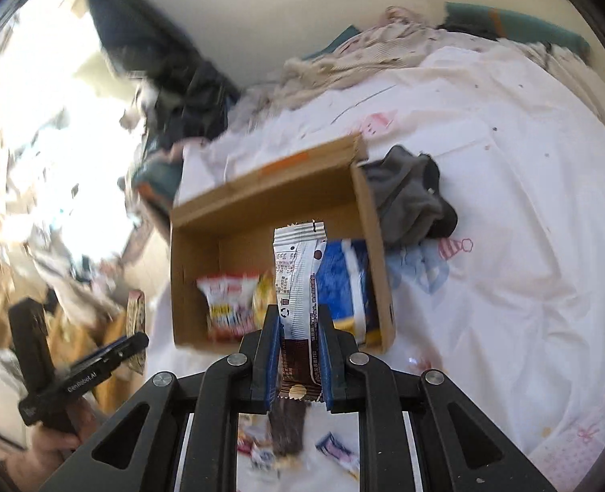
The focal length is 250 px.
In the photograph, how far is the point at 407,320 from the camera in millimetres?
266

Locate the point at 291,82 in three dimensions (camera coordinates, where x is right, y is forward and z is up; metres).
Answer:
(-0.052, 1.014, 0.795)

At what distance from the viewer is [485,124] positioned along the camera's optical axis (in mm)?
341

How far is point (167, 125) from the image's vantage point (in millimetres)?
703

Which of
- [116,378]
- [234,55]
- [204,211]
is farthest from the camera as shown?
[234,55]

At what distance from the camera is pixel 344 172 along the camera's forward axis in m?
0.246

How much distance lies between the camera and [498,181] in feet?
0.891

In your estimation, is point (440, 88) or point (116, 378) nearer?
point (440, 88)

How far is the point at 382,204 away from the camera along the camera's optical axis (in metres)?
0.314

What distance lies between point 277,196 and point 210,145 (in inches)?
19.88

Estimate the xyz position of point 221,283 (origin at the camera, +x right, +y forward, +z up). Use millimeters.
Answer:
(-118, 343, -55)

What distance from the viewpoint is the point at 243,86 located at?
119.3 centimetres

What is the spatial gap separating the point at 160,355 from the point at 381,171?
551 millimetres

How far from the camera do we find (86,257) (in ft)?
5.642

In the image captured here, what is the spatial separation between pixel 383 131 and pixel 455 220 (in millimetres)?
281

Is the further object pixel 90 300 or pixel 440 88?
pixel 90 300

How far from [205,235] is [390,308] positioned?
1.004 ft

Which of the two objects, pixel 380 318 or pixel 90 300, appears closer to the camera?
pixel 380 318

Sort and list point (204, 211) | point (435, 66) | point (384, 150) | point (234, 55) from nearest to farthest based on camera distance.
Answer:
point (204, 211) < point (384, 150) < point (435, 66) < point (234, 55)

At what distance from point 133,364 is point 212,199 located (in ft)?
1.059

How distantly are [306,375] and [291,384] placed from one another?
0.036ft

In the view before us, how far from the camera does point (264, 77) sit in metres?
1.140

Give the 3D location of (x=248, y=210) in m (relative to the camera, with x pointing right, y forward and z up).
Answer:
(-0.072, 0.321, 0.047)
